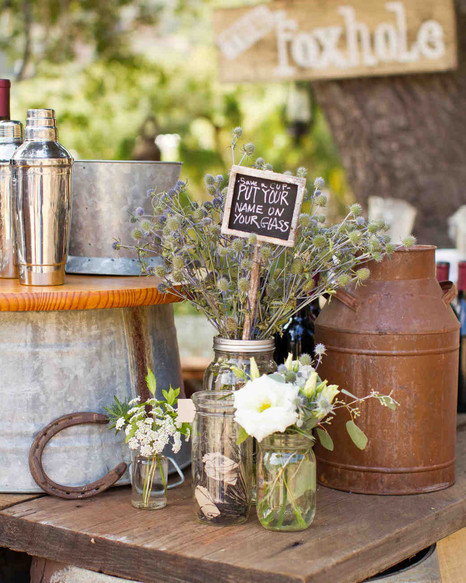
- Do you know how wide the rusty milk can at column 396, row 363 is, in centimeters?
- about 19.2 cm
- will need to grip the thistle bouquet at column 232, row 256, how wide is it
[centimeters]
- about 40.4 cm
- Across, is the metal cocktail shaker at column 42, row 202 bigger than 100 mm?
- no
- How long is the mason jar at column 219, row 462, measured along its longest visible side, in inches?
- about 6.9 in
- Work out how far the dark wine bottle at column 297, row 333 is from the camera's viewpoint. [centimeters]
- about 187.7 cm
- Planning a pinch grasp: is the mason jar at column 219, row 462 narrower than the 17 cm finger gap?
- yes
